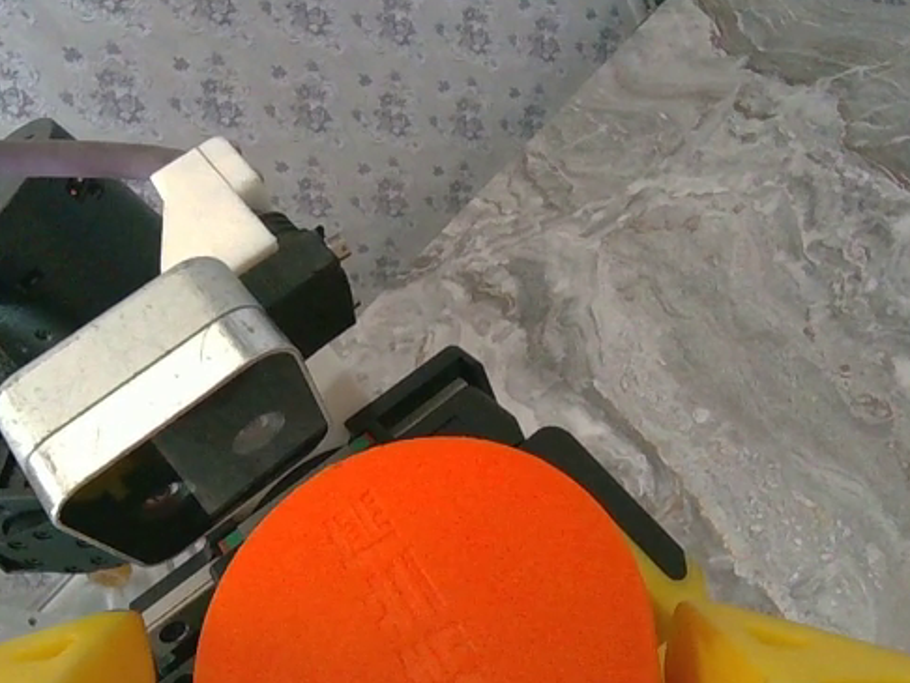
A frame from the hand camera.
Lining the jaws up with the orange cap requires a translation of 1 millimeter right and 14 millimeters up.
